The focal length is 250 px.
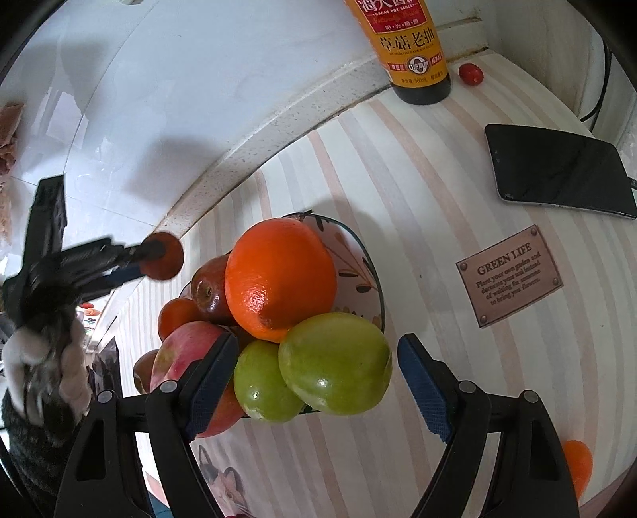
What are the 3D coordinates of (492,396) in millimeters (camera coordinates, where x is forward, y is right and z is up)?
(62, 62, -44)

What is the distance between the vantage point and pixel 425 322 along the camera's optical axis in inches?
6.15

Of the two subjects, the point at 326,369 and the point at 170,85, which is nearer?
the point at 326,369

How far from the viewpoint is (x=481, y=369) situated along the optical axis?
0.128m

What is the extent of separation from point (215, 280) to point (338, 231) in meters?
0.102

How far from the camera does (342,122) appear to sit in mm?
232

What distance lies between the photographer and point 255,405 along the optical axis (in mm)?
135

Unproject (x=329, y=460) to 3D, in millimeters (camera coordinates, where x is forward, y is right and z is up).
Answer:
(166, 11, -162)

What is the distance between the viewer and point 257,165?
287 mm

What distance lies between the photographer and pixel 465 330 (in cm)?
14.0

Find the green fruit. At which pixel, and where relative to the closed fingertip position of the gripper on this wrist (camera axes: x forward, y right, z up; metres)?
[335,363], offset (-0.027, 0.007, -0.004)

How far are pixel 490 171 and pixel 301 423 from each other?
0.262 meters

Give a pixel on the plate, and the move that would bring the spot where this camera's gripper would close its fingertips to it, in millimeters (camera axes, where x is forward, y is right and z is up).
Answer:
(360,260), offset (34, 29, 43)

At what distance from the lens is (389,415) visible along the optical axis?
0.500 ft

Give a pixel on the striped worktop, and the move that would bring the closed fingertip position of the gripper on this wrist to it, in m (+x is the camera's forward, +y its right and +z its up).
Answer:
[430, 190], offset (0.042, 0.088, 0.099)

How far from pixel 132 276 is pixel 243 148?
0.187 m

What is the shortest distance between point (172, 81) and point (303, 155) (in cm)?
16.8

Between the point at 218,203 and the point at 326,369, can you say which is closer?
the point at 326,369

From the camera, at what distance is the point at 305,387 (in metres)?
0.106
